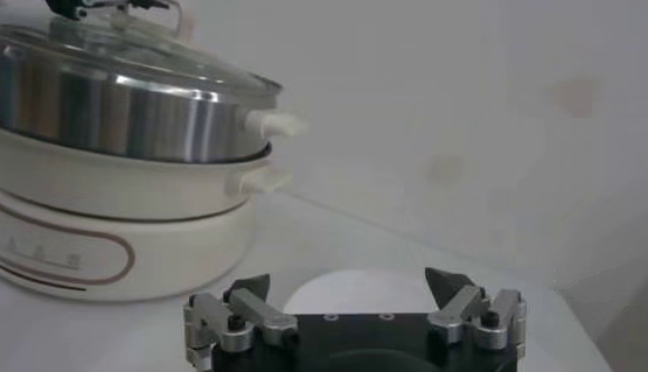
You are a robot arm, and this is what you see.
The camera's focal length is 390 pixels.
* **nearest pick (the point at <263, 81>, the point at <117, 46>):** the point at <117, 46>
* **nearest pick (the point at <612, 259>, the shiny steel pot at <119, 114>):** the shiny steel pot at <119, 114>
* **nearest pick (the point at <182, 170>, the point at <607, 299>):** the point at <182, 170>
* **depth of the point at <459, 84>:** 24.9 inches
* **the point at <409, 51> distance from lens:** 25.4 inches
